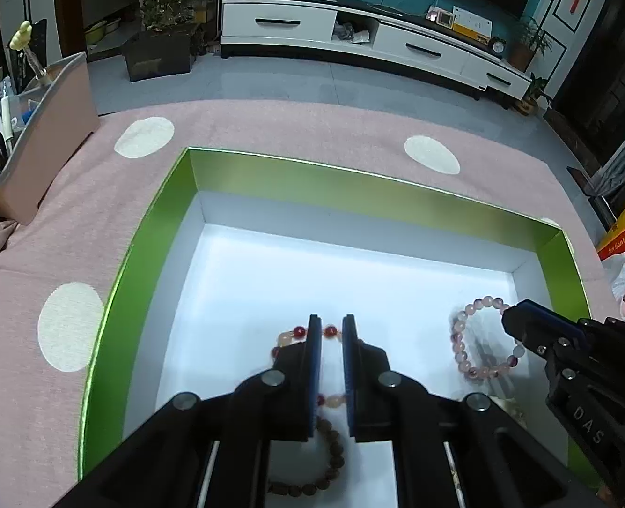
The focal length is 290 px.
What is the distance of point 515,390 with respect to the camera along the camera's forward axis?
0.541 ft

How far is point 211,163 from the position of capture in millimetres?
157

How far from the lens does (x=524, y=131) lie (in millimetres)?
1497

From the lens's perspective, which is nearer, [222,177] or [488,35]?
[222,177]

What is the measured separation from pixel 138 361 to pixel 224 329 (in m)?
0.061

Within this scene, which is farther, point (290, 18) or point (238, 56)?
point (238, 56)

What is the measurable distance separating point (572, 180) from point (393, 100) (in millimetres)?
1391

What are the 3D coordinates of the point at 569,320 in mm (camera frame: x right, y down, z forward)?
(145, 39, 111)

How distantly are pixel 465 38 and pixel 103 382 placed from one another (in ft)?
6.817

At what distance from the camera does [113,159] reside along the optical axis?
23.4 cm

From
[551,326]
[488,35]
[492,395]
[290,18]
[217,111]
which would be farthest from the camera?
[488,35]

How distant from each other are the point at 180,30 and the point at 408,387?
1713 millimetres

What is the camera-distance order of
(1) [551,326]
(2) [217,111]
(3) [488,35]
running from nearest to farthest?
(1) [551,326], (2) [217,111], (3) [488,35]

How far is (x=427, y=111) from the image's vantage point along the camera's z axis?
1.279m

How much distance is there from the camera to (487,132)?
131.0cm

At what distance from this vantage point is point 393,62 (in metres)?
1.387

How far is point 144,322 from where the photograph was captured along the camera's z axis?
0.127m

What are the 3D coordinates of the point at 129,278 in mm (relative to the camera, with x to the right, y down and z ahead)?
(-83, 11, 110)

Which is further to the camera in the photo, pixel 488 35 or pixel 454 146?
pixel 488 35

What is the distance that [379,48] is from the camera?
128.6 cm

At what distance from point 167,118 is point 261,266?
22.5 centimetres

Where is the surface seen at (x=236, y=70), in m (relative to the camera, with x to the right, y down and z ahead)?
(-0.410, -0.937, 1.233)

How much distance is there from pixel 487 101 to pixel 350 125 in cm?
201.7
